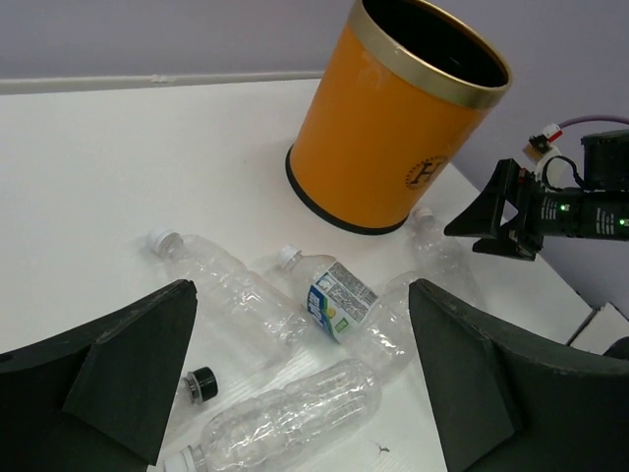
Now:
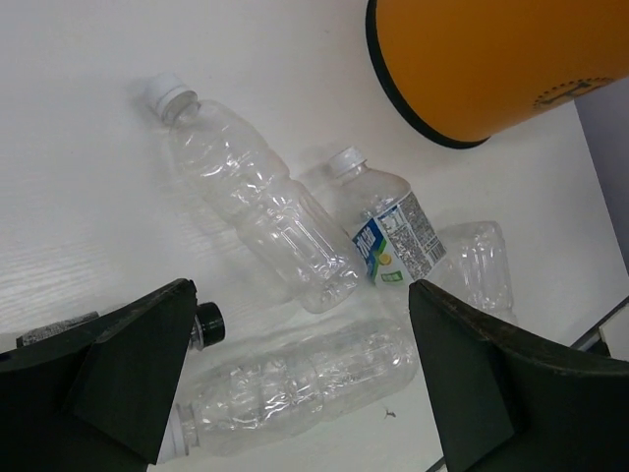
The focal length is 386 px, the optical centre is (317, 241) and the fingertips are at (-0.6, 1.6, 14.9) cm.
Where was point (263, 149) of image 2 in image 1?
[225, 255]
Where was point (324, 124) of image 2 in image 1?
[270, 238]
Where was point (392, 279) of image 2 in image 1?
[342, 327]
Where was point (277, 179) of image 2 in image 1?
[236, 271]
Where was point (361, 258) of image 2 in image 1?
[316, 319]
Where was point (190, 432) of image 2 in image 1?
[200, 464]
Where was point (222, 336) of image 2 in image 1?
[216, 392]
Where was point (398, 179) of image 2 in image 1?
[325, 256]
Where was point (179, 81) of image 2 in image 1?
[167, 228]
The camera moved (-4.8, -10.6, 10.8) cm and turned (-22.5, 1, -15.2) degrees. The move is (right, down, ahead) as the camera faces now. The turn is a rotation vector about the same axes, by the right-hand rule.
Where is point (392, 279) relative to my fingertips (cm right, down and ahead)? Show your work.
In image 1: (342, 327)
Lens distortion: small
With the camera's turn undone = (342, 327) rotated by (22.5, -1, 15.2) degrees = (332, 178)
Disparity in y = 178 − 279 = -101 px
Pixels from centre = 178 − 241 = -63 px
Depth = (focal length × move down − pixels from centre × move ahead) ÷ disparity = (386 × (-10.6) − (-63) × 10.8) ÷ (-101) = (-4091.6 − (-680.4)) ÷ (-101) = -3411.2 ÷ (-101) = 33.8 cm
Right of the camera = (x − centre x) × depth ÷ focal length = (392 − 317) × 33.8 ÷ 386 = 6.6 cm
Down from the camera = (y − centre y) × depth ÷ focal length = (279 − 241) × 33.8 ÷ 386 = 3.3 cm
Offset = (right, down, depth) − fingertips = (6.6, 3.3, 33.8) − (-0.6, 1.6, 14.9) = (7.2, 1.7, 18.9) cm
Would the fingertips close on that exact spot? no
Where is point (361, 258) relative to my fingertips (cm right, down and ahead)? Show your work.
In image 1: (316, 319)
Lens distortion: small
With the camera's turn undone = (316, 319) rotated by (22.5, -1, 15.2) degrees = (309, 163)
Disparity in y = 163 − 258 = -95 px
Pixels from centre = 163 − 241 = -78 px
Depth = (focal length × move down − pixels from centre × move ahead) ÷ disparity = (386 × (-10.6) − (-78) × 10.8) ÷ (-95) = (-4091.6 − (-842.4)) ÷ (-95) = -3249.2 ÷ (-95) = 34.2 cm
Right of the camera = (x − centre x) × depth ÷ focal length = (361 − 317) × 34.2 ÷ 386 = 3.9 cm
Down from the camera = (y − centre y) × depth ÷ focal length = (258 − 241) × 34.2 ÷ 386 = 1.5 cm
Offset = (right, down, depth) − fingertips = (3.9, 1.5, 34.2) − (-0.6, 1.6, 14.9) = (4.5, -0.1, 19.3) cm
Would the fingertips close on that exact spot? no
